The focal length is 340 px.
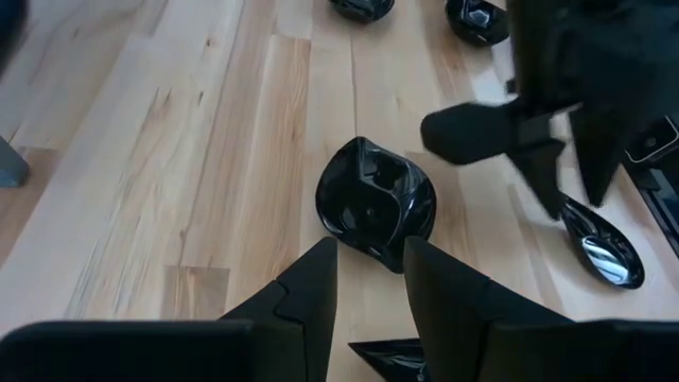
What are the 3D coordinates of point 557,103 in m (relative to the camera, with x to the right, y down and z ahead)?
(0.135, -0.057, 0.213)

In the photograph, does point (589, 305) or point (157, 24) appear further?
point (157, 24)

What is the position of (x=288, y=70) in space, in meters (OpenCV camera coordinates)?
(-0.053, -0.122, 0.338)

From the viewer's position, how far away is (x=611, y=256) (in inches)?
10.42

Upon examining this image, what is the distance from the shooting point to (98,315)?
0.197 meters

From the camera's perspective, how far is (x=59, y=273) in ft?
0.674

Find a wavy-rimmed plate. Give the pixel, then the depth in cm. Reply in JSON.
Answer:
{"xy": [377, 202], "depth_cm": 22.5}

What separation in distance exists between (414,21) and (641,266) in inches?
13.66

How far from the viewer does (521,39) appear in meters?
0.211

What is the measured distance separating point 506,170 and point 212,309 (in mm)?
268

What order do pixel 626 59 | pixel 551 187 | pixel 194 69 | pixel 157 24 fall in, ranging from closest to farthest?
pixel 626 59 → pixel 551 187 → pixel 194 69 → pixel 157 24

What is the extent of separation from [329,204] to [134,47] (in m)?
0.254

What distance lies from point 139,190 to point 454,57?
35.2cm

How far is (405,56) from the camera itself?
38.4cm

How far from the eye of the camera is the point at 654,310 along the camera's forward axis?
259 millimetres

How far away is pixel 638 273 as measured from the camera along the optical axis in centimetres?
26.2

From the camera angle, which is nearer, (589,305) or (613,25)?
(613,25)

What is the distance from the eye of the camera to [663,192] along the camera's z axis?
316 mm
